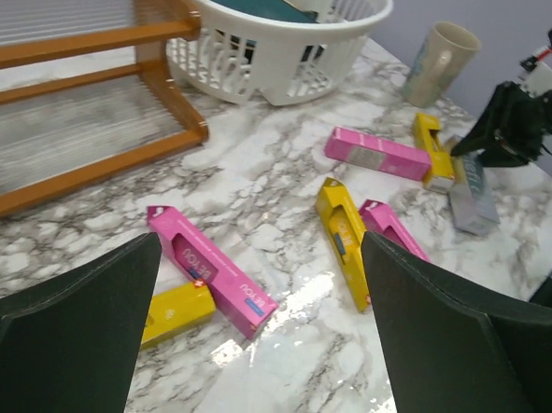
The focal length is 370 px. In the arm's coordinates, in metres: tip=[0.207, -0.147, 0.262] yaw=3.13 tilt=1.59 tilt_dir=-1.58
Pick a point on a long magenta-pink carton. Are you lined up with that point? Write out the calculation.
Long magenta-pink carton: at (378, 217)
Where the gripper would land, going straight down: (205, 388)
Offset right in the image ≈ 0.190 m
Offset up in the image ≈ 0.198 m
Image right, in the arm's axes = (cos(yaw), sin(yaw)) = (cos(3.13), sin(3.13)) = (-1.000, 0.012)
Image up, in the arm's axes = (-sin(yaw), cos(yaw)) = (-0.012, -1.000)
Move = offset right × image right + offset up × image up = 0.190 × (-1.000, 0.012) + 0.198 × (-0.012, -1.000) = (-0.192, -0.196) m
Target = tip + move = (0.207, -0.147) + (-0.192, -0.196) = (0.015, -0.343) m
Distance to move = √((-0.192)² + (-0.196)²) = 0.274 m
Lined up (within 0.02 m)? 0.274 ≥ 0.02, so no
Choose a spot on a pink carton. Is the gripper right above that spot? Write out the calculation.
Pink carton: at (246, 305)
Where the gripper would land, going straight down: (205, 388)
Offset right in the image ≈ 0.027 m
Offset up in the image ≈ 0.066 m
Image right, in the arm's axes = (cos(yaw), sin(yaw)) = (cos(3.13), sin(3.13)) = (-1.000, 0.012)
Image up, in the arm's axes = (-sin(yaw), cos(yaw)) = (-0.012, -1.000)
Move = offset right × image right + offset up × image up = 0.027 × (-1.000, 0.012) + 0.066 × (-0.012, -1.000) = (-0.028, -0.066) m
Target = tip + move = (0.207, -0.147) + (-0.028, -0.066) = (0.179, -0.213) m
Distance to move = √((-0.028)² + (-0.066)²) = 0.072 m
Lined up (within 0.02 m)? 0.072 ≥ 0.02, so no
